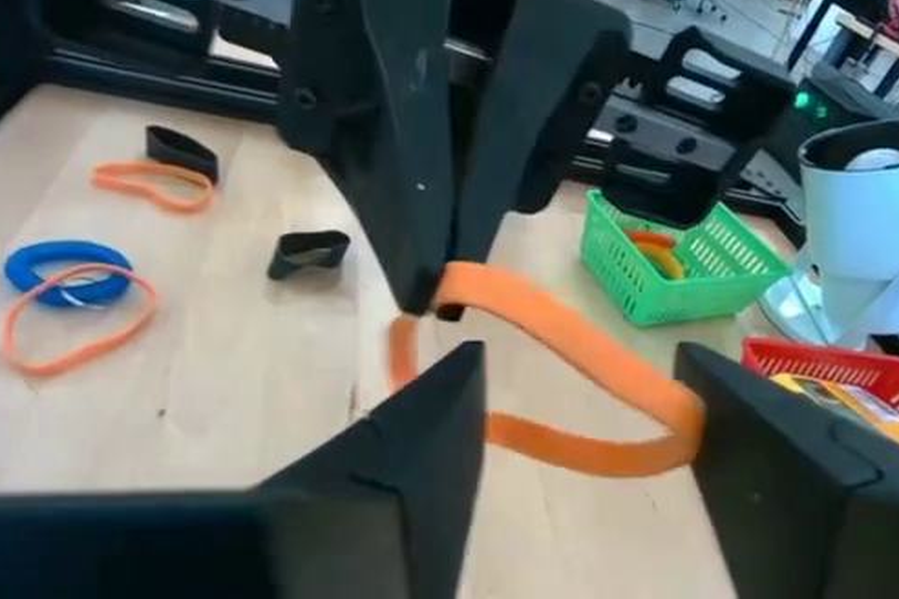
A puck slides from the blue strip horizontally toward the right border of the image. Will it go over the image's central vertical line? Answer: Yes
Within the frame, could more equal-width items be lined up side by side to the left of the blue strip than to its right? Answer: No
